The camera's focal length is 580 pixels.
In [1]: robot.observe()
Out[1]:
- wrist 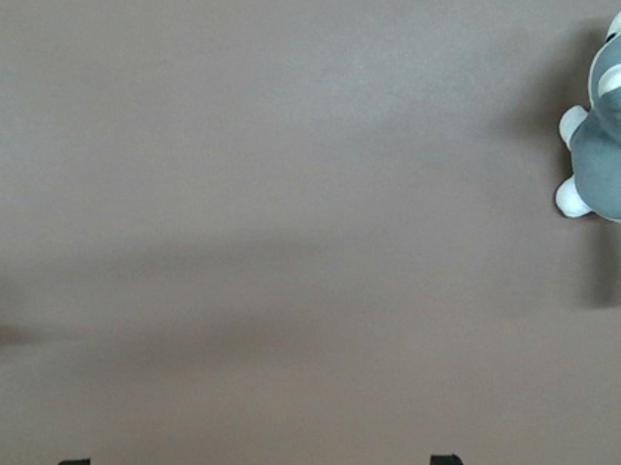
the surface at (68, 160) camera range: 24 inches
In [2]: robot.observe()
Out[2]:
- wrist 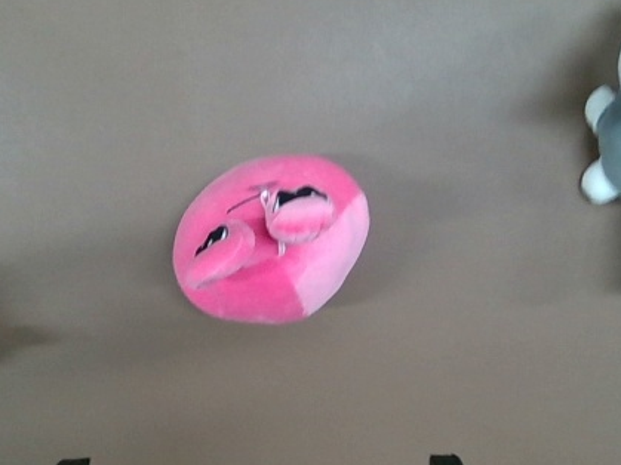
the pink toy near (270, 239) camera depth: 18 inches
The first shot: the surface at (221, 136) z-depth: 24 inches
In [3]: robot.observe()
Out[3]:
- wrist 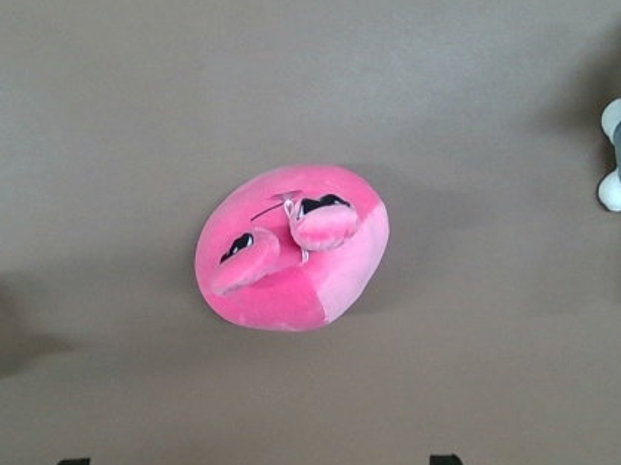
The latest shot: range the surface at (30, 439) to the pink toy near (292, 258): 17 inches
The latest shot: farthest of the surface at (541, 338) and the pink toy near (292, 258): the surface at (541, 338)
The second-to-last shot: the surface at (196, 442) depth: 26 inches
